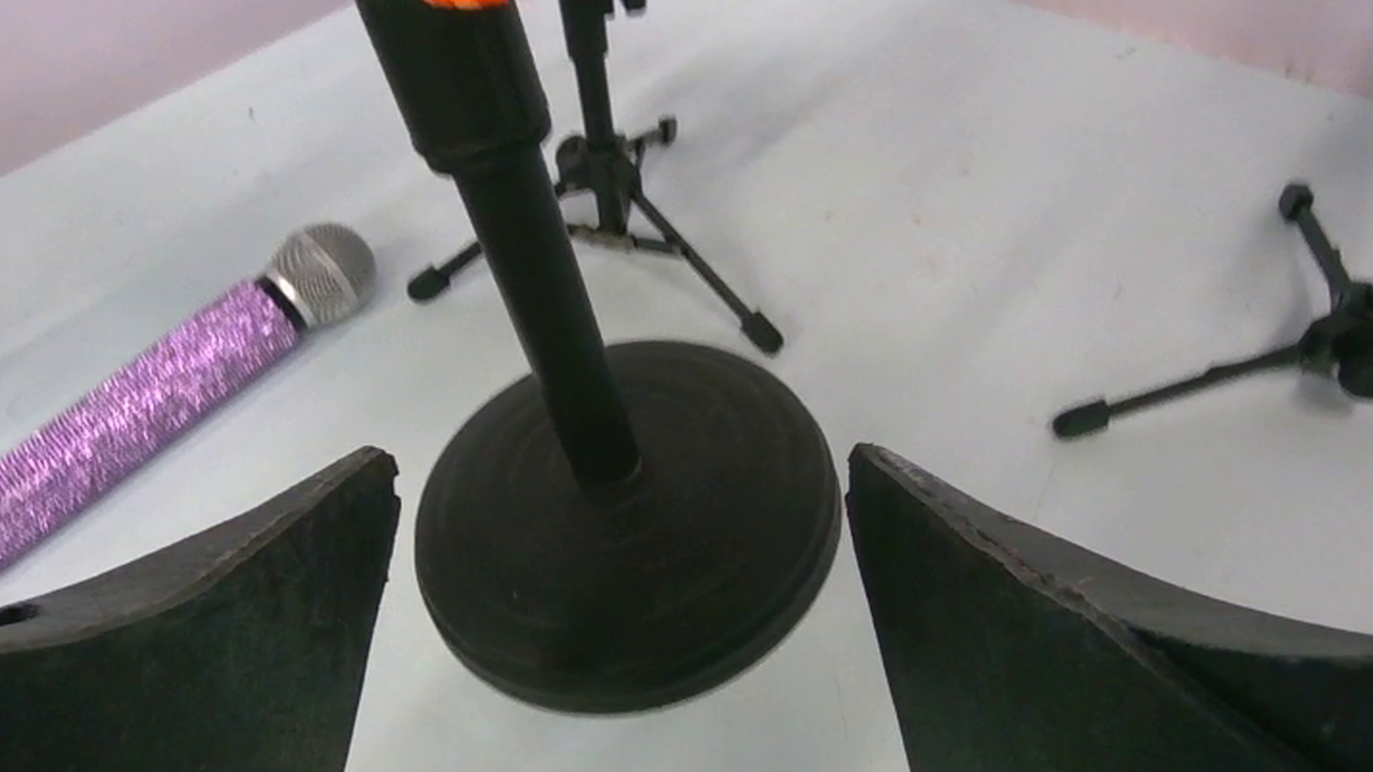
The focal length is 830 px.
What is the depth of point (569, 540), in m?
0.218
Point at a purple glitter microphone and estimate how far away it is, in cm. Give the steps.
Location: (64, 467)
Edge pixels: (112, 374), (164, 446)
Size in pixels = √((164 − 112)² + (446 − 374)²) = 89 px
Physical size ≈ 4.0 cm
Depth = focal length × physical size / size in pixels = 830 × 4.0 / 89 = 37.3 cm
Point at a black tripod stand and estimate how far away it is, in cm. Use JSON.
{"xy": [1366, 346], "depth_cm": 32.1}
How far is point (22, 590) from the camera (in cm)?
35.8
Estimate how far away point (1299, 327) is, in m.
0.375
